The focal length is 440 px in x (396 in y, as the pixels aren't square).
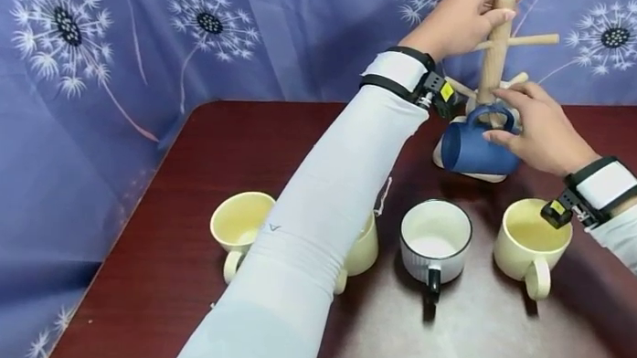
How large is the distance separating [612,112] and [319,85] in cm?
56.5

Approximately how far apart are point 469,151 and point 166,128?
0.532 meters

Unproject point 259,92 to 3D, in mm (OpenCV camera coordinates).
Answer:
(-103, -172, 803)

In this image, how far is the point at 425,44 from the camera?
39.8 centimetres

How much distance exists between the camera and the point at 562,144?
40.9cm

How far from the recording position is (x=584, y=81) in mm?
641

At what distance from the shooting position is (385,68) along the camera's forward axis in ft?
1.303

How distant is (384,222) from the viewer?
0.624 metres

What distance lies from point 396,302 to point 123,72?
0.511 meters

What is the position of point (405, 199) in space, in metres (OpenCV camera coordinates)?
(0.125, 0.034, 0.628)

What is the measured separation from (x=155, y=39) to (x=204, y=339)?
558 millimetres

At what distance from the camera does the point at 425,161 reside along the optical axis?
0.665 metres

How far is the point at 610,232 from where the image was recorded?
0.382 m

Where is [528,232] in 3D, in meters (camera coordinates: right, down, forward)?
(0.263, 0.078, 0.523)

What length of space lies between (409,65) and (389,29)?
27.7cm

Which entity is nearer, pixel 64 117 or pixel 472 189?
pixel 64 117

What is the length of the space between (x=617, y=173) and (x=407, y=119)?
21.0 cm

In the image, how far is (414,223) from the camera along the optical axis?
1.723 feet

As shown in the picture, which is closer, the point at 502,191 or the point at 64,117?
the point at 64,117

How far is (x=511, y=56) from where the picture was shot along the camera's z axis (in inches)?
25.41
